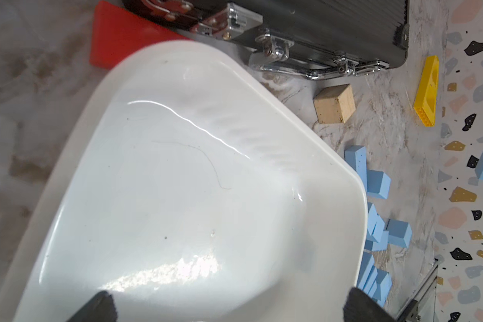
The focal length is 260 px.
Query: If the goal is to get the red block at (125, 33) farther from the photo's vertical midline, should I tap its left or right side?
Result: right
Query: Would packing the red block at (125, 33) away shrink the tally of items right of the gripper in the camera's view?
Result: no
